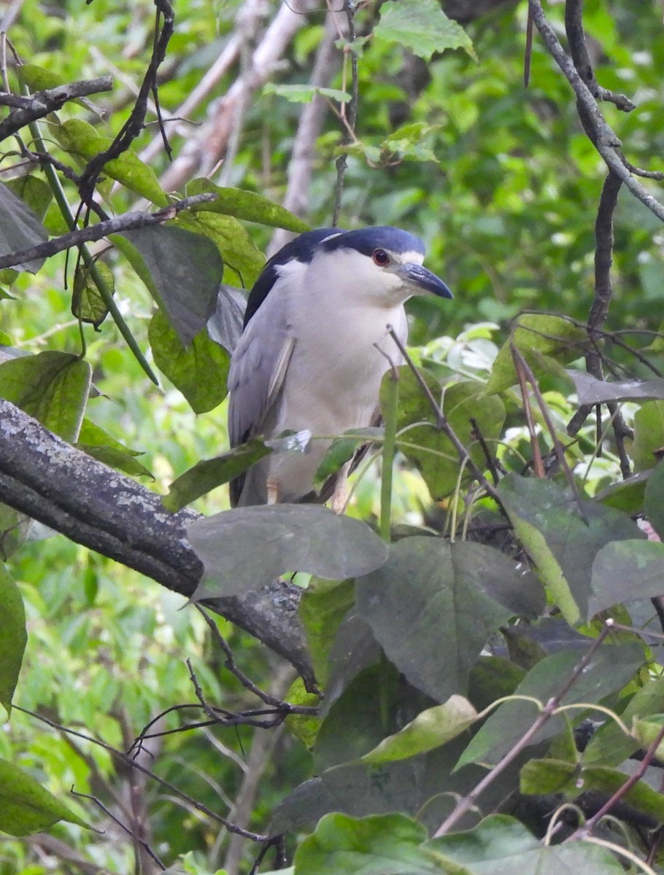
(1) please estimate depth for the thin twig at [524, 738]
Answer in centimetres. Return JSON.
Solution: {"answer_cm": 152.6}
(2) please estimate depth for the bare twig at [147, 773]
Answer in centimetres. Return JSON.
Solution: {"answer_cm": 204.1}
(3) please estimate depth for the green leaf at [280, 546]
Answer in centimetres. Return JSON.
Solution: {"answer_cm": 164.7}
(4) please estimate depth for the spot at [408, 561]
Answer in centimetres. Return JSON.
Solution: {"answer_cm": 167.9}
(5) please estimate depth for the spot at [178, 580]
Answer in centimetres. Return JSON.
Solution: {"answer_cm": 197.0}
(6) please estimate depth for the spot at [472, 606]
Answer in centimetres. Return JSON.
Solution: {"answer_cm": 163.7}
